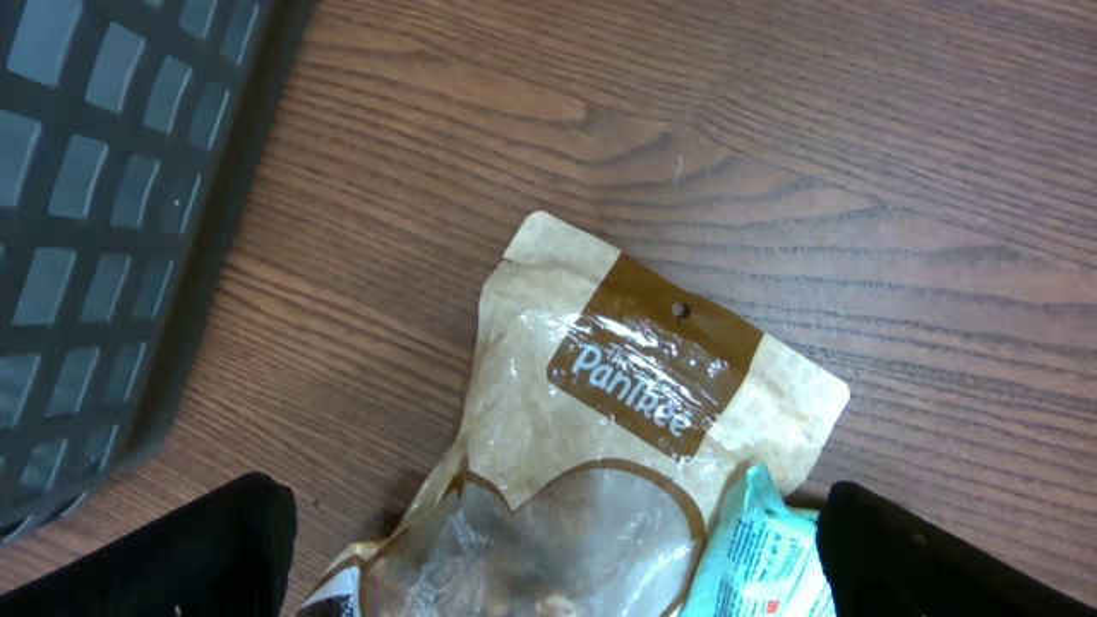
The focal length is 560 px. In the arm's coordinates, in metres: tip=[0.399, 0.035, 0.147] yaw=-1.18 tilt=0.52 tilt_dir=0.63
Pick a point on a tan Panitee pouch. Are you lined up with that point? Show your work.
Tan Panitee pouch: pixel (638, 395)
Where the gripper would land: (590, 408)
Gap right in the picture ≈ 0.019 m
Gap up in the picture ≈ 0.005 m
Picture right, in the arm's axes = (cos(yaw), sin(yaw)) = (cos(-1.18), sin(-1.18)) = (0.381, -0.925)
Picture up, in the arm's axes = (-sin(yaw), cos(yaw)) = (0.925, 0.381)
Move = gap right × picture right + gap up × picture up = 0.019 × (0.381, -0.925) + 0.005 × (0.925, 0.381) = (0.012, -0.016) m
New position = tip + move = (0.399, 0.035) + (0.012, -0.016) = (0.411, 0.019) m
Length of the move = √(0.012² + (-0.016)²) = 0.02000 m
Lined up (within 0.02 m)? 0.02000 ≥ 0.02, so no
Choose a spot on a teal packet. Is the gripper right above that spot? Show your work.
Teal packet: pixel (760, 576)
Where the gripper would land: (590, 408)
Gap right in the picture ≈ 0.064 m
Gap up in the picture ≈ -0.060 m
Picture right, in the arm's axes = (cos(yaw), sin(yaw)) = (cos(-1.18), sin(-1.18)) = (0.381, -0.925)
Picture up, in the arm's axes = (-sin(yaw), cos(yaw)) = (0.925, 0.381)
Move = gap right × picture right + gap up × picture up = 0.064 × (0.381, -0.925) + (-0.060) × (0.925, 0.381) = (-0.031, -0.082) m
New position = tip + move = (0.399, 0.035) + (-0.031, -0.082) = (0.368, -0.047) m
Length of the move = √((-0.031)² + (-0.082)²) = 0.088 m
Lined up (within 0.02 m)? 0.088 ≥ 0.02, so no
